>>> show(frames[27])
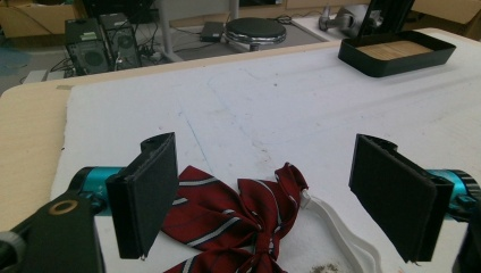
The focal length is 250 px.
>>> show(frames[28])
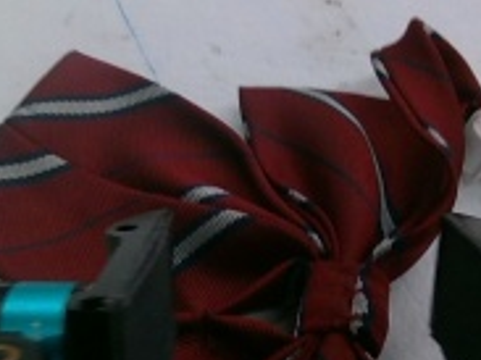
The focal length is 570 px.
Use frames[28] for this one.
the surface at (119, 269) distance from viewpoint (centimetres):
7.6
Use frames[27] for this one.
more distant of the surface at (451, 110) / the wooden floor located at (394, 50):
wooden floor located at (394, 50)
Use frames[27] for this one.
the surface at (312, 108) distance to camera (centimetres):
32.4
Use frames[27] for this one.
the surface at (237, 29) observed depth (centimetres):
121.0
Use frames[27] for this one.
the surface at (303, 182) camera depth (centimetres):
21.1
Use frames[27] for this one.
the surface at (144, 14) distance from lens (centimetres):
241.4
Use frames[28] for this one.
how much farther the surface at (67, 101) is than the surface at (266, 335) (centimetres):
3.8
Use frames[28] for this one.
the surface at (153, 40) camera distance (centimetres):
17.0
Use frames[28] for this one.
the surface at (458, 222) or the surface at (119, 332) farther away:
surface at (458, 222)
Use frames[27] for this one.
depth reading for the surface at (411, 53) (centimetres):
47.1
